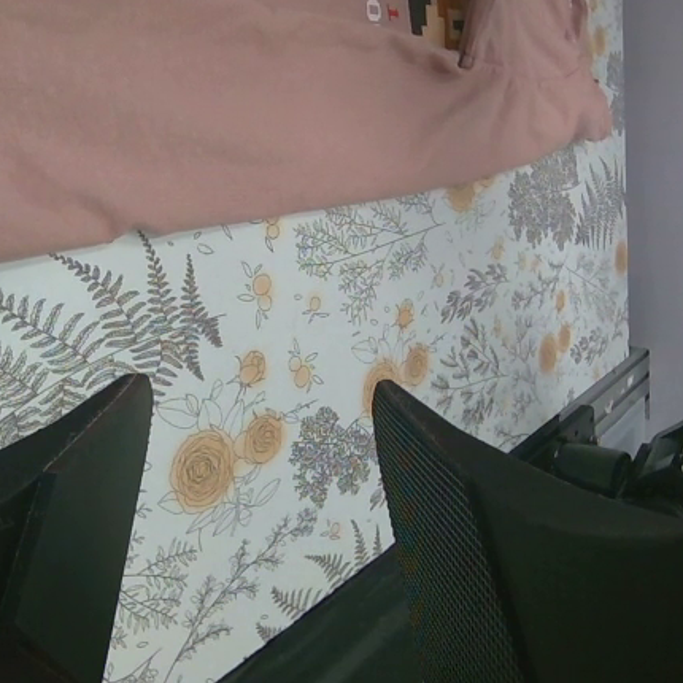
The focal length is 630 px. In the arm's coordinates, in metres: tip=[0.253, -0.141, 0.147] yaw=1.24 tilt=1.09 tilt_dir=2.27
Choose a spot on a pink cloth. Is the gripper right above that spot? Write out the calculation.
Pink cloth: at (46, 89)
Going straight down, the gripper lands at: (25, 354)
Error right in the picture ~ 0.004 m
Error up in the picture ~ 0.102 m
Picture right, in the arm's axes = (cos(yaw), sin(yaw)) = (cos(1.24), sin(1.24)) = (0.325, 0.946)
Picture up, in the arm's axes = (-sin(yaw), cos(yaw)) = (-0.946, 0.325)
Move = error right * picture right + error up * picture up = 0.004 * (0.325, 0.946) + 0.102 * (-0.946, 0.325) = (-0.095, 0.037) m
Goal = tip + move = (0.253, -0.141) + (-0.095, 0.037) = (0.158, -0.104) m
Distance to move = sqrt((-0.095)**2 + 0.037**2) = 0.102 m
Lined up (within 0.02 m)? 0.102 >= 0.02, so no
